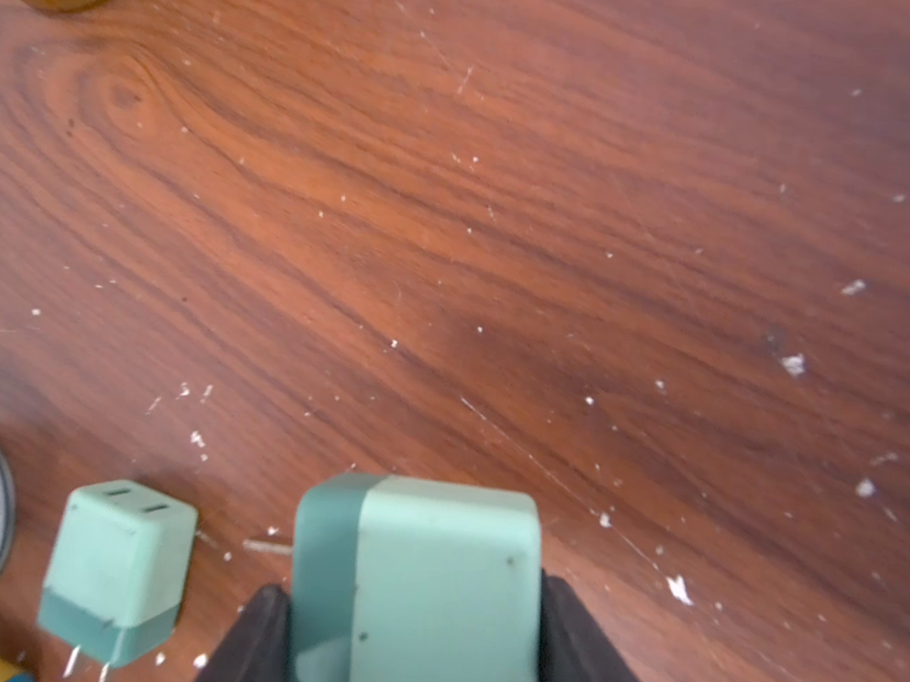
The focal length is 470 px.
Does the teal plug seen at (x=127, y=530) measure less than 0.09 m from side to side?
yep
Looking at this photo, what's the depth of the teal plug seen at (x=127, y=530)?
about 0.162 m
